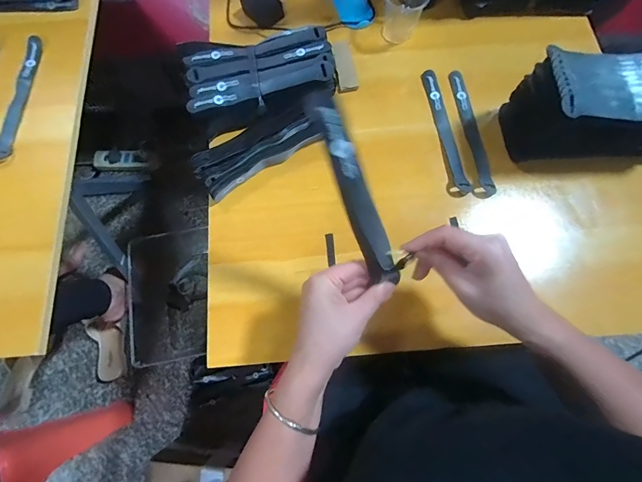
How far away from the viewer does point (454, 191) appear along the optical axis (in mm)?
455

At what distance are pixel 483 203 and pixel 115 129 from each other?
1.055 m

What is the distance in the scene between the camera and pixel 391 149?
478 millimetres

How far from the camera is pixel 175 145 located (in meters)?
1.112

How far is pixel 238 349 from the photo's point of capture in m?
0.395

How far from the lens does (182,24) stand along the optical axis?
66.7cm

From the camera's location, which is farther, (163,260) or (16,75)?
(163,260)

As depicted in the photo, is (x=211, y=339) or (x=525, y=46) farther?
(x=525, y=46)

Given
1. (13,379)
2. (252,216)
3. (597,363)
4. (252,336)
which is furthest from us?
(13,379)

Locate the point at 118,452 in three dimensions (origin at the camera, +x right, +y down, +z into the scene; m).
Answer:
(-0.498, 0.516, 0.824)

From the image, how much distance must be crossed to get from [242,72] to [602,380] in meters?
0.533

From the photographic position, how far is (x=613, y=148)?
481 millimetres

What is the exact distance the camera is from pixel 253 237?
0.434m

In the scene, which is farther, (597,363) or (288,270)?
(288,270)

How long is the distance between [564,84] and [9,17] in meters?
0.799

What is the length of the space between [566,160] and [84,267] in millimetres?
1140

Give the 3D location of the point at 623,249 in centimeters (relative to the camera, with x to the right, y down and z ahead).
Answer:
(41.5, 1.1, 47.7)

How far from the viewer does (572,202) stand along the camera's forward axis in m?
0.478

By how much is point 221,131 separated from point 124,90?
75.0 centimetres

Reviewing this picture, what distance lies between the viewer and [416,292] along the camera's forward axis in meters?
0.409

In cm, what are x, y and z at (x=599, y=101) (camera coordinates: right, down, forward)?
(31.6, -15.9, 38.8)

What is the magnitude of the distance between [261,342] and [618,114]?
1.612 feet

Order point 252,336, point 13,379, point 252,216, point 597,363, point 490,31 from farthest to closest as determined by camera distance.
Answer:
point 13,379, point 490,31, point 252,216, point 252,336, point 597,363
